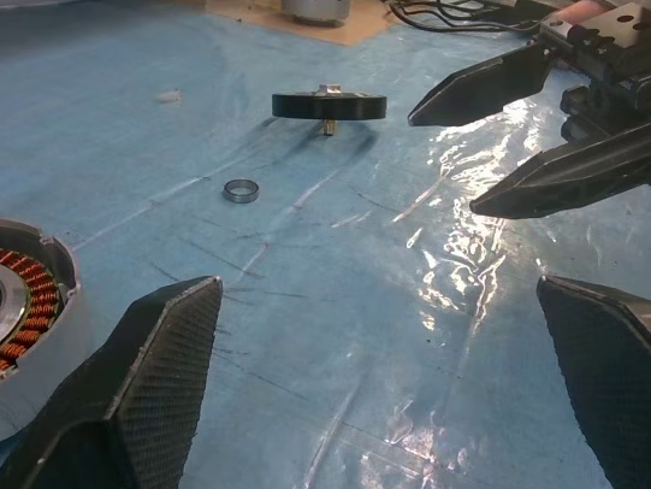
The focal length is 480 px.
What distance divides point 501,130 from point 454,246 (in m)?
0.18

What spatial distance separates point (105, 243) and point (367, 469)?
5.97 inches

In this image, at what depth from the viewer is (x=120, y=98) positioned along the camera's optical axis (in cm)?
35.5

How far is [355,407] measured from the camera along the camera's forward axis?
0.515 feet

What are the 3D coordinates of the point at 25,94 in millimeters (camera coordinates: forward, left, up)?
(345, 216, 108)

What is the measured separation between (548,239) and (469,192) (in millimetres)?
58

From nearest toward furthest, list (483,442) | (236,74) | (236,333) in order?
(483,442) → (236,333) → (236,74)

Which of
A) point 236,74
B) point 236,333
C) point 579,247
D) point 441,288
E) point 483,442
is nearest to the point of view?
point 483,442

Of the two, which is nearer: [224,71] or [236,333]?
[236,333]

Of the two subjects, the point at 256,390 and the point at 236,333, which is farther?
the point at 236,333

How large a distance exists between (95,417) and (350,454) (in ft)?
0.33

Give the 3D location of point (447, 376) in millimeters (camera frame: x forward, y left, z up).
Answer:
(171, -45, -48)

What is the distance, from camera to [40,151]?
11.04 inches

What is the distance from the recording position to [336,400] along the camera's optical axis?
0.16 m

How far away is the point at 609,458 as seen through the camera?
0.07 metres

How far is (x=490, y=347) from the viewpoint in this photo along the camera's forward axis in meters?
0.18

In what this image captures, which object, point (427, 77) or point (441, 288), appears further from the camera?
point (427, 77)

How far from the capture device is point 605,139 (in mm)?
176

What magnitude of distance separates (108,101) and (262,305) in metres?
0.24

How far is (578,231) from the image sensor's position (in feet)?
0.87

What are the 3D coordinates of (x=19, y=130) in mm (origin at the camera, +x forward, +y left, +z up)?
(299, 191, 71)

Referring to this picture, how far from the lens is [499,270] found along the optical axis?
0.757ft
